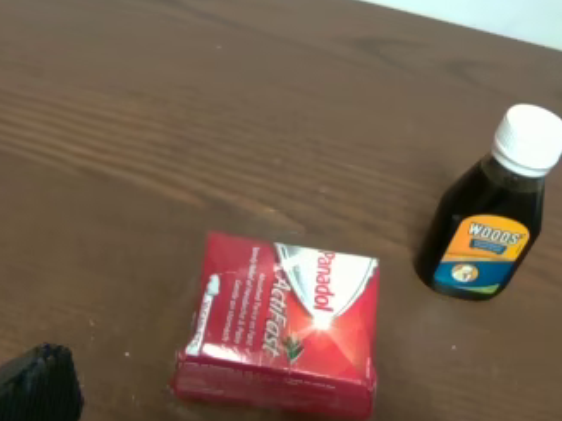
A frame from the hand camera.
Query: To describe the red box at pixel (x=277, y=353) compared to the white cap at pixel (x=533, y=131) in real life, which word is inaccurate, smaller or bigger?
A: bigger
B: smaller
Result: B
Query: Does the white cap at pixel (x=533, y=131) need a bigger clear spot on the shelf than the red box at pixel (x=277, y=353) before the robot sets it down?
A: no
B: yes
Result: A
